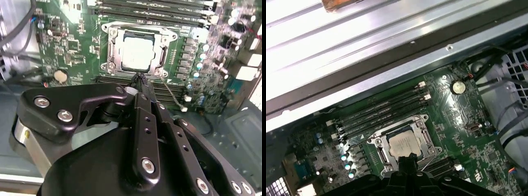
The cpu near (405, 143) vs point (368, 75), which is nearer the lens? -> Point (368, 75)
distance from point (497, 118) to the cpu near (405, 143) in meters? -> 0.165 metres
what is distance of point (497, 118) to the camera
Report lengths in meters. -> 0.274 metres
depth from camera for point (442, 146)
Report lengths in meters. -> 0.257 metres
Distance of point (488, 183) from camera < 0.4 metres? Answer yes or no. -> Yes
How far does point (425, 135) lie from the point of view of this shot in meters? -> 0.250 metres
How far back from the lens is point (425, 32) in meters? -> 0.282 metres
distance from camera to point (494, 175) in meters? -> 0.257 metres
